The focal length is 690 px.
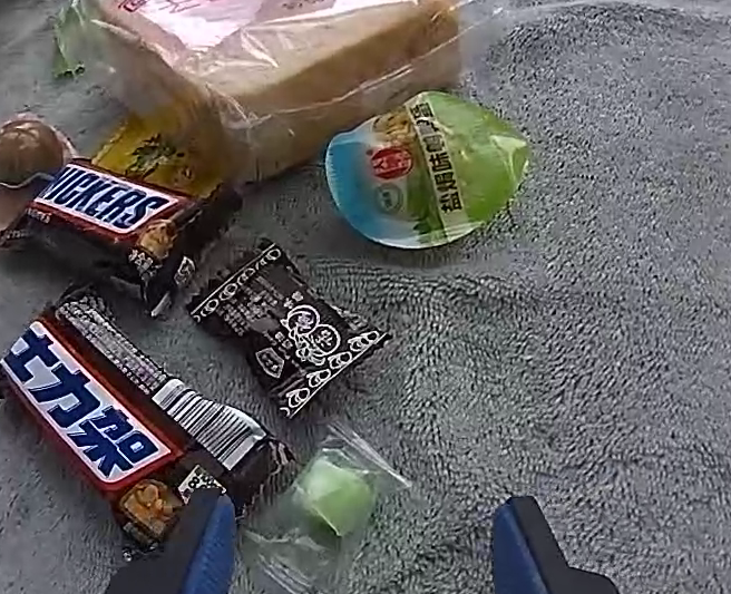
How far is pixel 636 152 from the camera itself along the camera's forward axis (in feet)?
0.579

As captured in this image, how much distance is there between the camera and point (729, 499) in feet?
0.403

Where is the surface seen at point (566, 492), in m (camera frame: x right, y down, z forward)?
(0.041, 0.039, 0.130)

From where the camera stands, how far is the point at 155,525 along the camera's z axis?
0.424 feet

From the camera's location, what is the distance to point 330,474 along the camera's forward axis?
0.425ft

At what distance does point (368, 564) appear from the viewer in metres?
0.128

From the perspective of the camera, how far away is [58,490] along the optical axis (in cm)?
14.7

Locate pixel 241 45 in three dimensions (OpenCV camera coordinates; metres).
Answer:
(-0.031, -0.064, 0.165)

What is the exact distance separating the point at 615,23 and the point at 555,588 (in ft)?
0.611

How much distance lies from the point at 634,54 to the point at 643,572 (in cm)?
15.7

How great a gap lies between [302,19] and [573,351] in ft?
0.346

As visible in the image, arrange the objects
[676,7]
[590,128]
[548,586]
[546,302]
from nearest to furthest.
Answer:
[548,586], [546,302], [590,128], [676,7]

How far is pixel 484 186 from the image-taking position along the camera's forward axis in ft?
0.531

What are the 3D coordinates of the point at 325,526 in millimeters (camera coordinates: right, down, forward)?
(-8, 45, 130)

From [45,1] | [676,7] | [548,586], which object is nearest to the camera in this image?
[548,586]

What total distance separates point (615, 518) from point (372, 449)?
0.172ft

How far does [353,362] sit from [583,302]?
0.055 meters

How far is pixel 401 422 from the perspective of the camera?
14.4 cm

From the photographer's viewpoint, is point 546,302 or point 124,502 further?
point 546,302

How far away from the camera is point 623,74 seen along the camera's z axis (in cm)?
19.4

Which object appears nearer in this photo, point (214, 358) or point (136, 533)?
point (136, 533)

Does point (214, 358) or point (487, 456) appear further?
point (214, 358)

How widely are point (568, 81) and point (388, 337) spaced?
0.102 m
